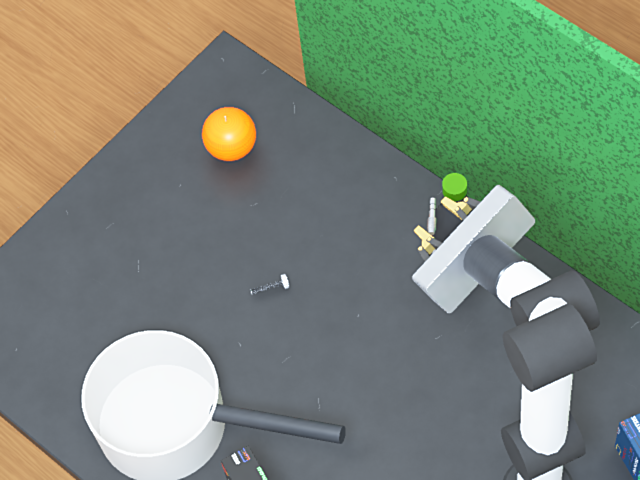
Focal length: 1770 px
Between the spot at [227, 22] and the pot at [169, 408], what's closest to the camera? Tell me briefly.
The nearer one is the pot at [169, 408].

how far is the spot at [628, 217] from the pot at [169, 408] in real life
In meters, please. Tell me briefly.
~0.70 m

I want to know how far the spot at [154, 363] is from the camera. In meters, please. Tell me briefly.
Approximately 2.30 m.

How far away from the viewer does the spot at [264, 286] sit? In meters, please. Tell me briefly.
About 2.34 m from the camera.

